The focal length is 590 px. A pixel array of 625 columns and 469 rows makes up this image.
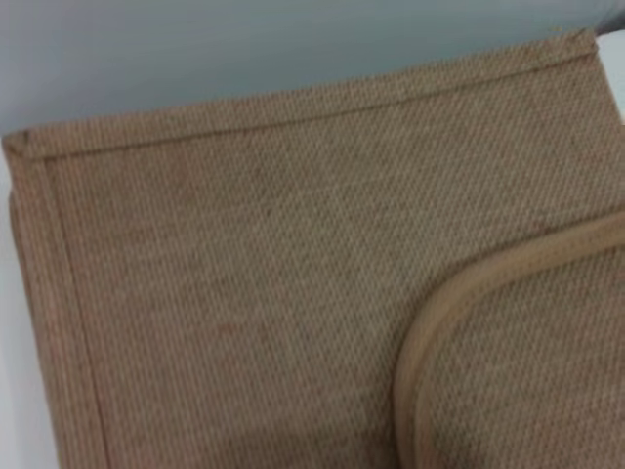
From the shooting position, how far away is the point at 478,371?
0.217 meters

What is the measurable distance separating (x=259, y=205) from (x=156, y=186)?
39mm

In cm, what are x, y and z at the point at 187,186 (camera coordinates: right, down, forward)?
(-4.5, -1.9, 22.5)

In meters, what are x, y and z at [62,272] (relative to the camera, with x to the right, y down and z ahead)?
(-0.083, 0.012, 0.205)

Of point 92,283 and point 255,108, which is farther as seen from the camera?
point 255,108

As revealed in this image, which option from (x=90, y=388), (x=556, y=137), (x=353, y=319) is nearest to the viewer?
(x=90, y=388)

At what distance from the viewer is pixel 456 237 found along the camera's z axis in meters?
0.236

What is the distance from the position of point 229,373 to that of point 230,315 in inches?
0.81

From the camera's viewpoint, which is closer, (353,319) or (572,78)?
(353,319)

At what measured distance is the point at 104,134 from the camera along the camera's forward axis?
0.729 feet

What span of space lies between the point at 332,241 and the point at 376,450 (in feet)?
0.249

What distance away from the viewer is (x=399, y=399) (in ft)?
0.641

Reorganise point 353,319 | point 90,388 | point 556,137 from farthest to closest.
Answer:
point 556,137
point 353,319
point 90,388

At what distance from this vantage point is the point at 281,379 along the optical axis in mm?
203

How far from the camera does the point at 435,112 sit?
0.834 ft

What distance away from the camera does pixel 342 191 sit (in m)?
0.235

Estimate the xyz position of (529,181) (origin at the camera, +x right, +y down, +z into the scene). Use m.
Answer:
(0.094, -0.023, 0.250)

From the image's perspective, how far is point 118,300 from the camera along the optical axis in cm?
20.6

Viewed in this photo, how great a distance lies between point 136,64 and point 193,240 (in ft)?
0.340

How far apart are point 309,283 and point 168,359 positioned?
5.6cm

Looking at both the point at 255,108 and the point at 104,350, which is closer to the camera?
the point at 104,350

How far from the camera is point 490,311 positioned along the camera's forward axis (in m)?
0.227

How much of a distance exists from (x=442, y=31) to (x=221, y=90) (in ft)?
0.416
